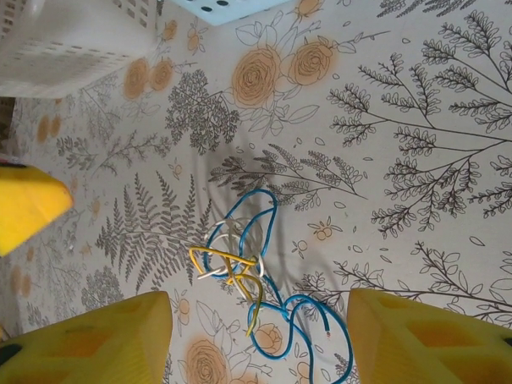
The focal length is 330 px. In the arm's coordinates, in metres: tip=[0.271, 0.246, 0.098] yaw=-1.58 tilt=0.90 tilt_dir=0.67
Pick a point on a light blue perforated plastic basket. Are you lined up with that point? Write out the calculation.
Light blue perforated plastic basket: at (220, 1)
Spot straight below the gripper: (367, 283)
Error right in the picture ~ -0.065 m
Error up in the picture ~ 0.171 m
Picture right, in the arm's axes = (cos(yaw), sin(yaw)) = (cos(-1.58), sin(-1.58)) = (-0.009, -1.000)
Picture up, in the arm's axes = (-sin(yaw), cos(yaw)) = (1.000, -0.009)
Move = error right * picture right + error up * picture up = -0.065 * (-0.009, -1.000) + 0.171 * (1.000, -0.009) = (0.172, 0.063) m
New position = tip + move = (0.271, 0.246) + (0.172, 0.063) = (0.443, 0.309) m
Distance to move = sqrt(0.172**2 + 0.063**2) = 0.183 m
Lined up (within 0.02 m)? 0.183 >= 0.02, so no
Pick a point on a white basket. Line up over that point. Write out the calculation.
White basket: at (56, 33)
Spot straight below the gripper: (367, 283)
Error right in the picture ~ -0.154 m
Error up in the picture ~ 0.157 m
Picture right, in the arm's axes = (cos(yaw), sin(yaw)) = (cos(-1.58), sin(-1.58)) = (-0.009, -1.000)
Picture up, in the arm's axes = (-sin(yaw), cos(yaw)) = (1.000, -0.009)
Move = error right * picture right + error up * picture up = -0.154 * (-0.009, -1.000) + 0.157 * (1.000, -0.009) = (0.158, 0.153) m
New position = tip + move = (0.271, 0.246) + (0.158, 0.153) = (0.429, 0.399) m
Distance to move = sqrt(0.158**2 + 0.153**2) = 0.220 m
Lined up to begin with (within 0.02 m)? 0.220 >= 0.02, so no
